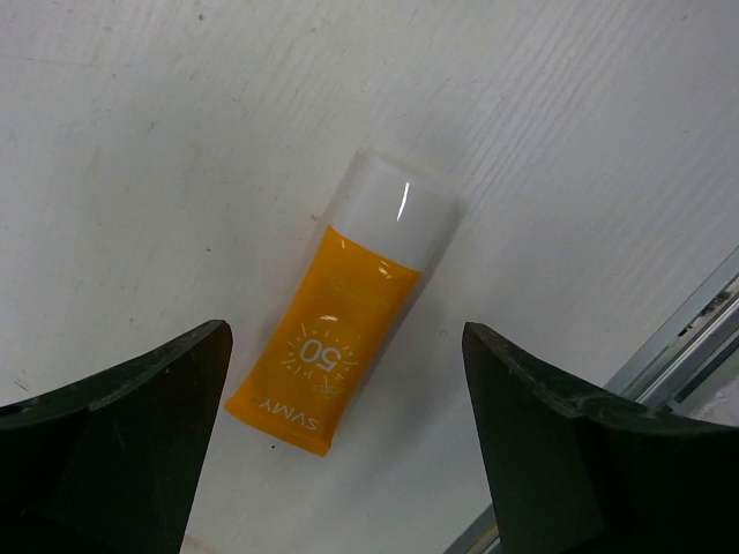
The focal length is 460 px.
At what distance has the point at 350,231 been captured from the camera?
14.6 centimetres

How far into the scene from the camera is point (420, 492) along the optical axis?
20.4 cm

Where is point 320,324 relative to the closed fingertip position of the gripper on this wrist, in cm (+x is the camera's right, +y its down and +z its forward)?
(-0.9, -0.2, 0.6)

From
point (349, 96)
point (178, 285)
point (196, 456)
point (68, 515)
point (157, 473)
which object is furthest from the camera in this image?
point (178, 285)

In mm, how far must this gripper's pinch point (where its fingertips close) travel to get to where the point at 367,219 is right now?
37

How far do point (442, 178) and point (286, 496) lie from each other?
15.6cm

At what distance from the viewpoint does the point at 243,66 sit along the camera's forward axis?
145 mm

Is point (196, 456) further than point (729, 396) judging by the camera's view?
No

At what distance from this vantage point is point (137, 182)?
6.25 inches

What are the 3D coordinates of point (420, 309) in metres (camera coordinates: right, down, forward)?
(0.023, 0.011, 0.173)

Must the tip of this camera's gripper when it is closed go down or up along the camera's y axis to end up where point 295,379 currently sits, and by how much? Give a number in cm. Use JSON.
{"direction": "down", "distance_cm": 1.9}

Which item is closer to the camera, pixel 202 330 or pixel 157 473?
pixel 157 473

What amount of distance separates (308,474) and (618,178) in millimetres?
172

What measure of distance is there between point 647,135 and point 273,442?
0.605ft

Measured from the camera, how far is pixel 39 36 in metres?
0.14

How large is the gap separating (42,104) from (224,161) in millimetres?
63

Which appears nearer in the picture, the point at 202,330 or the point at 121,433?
the point at 121,433

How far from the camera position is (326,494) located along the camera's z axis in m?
0.20

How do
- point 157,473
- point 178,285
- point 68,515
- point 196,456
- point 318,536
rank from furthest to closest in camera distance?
point 318,536 → point 178,285 → point 196,456 → point 157,473 → point 68,515

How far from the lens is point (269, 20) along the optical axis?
5.52 inches

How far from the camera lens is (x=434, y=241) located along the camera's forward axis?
149 millimetres

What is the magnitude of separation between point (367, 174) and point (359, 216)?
14mm

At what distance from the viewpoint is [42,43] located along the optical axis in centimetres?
14.4

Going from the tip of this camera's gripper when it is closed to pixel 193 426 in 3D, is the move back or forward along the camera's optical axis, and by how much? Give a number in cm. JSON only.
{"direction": "back", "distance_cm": 3.1}

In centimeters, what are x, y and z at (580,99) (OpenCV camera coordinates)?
(7.1, -5.9, 14.6)

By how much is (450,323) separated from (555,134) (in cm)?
7.6

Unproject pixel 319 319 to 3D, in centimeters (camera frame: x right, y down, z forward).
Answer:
(-1.4, 1.3, 15.5)
